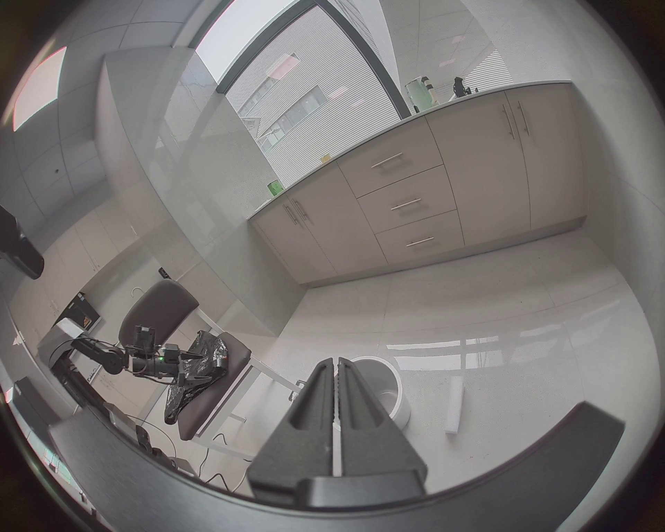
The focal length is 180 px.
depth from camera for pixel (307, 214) ~104.9 cm
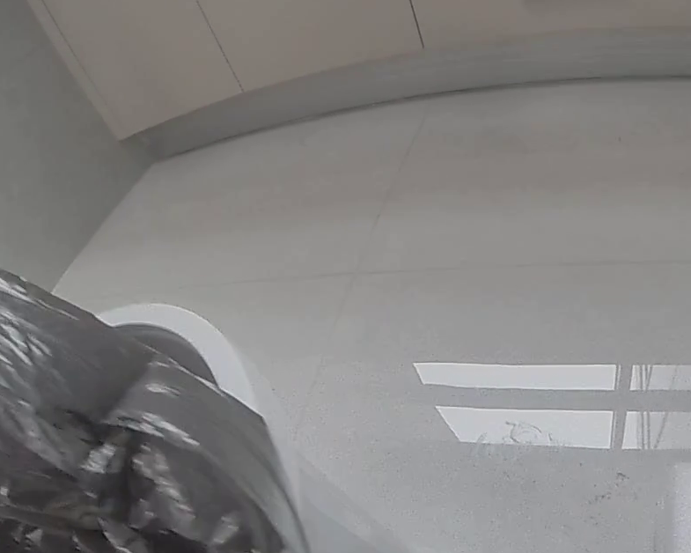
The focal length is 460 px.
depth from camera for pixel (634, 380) ~31.5 cm
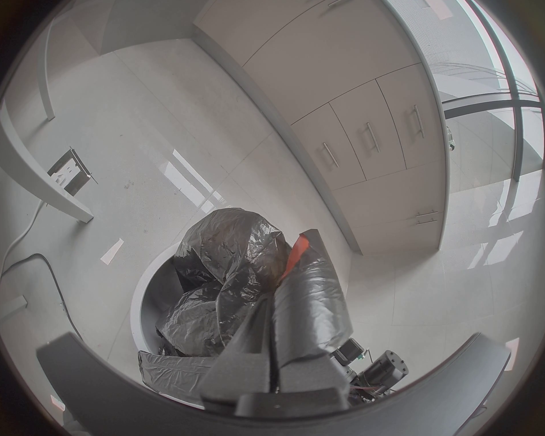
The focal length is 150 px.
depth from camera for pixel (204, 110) ~47.0 cm
